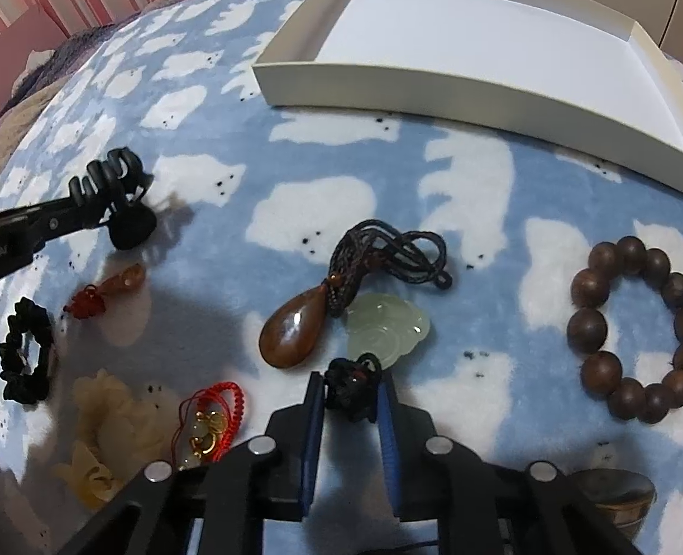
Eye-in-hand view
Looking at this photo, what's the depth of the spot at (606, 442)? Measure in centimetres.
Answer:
10.5 cm.
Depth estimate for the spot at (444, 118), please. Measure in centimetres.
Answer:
18.3 cm.
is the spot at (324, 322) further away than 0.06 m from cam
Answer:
Yes.
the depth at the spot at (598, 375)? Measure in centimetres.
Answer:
10.7 cm.
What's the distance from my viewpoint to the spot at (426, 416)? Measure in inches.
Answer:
3.5 in.
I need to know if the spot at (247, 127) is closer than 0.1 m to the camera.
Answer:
No.
